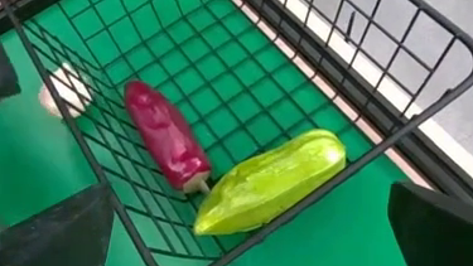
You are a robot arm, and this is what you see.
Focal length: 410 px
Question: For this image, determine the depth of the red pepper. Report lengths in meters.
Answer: 0.334

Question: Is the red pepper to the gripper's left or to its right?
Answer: left

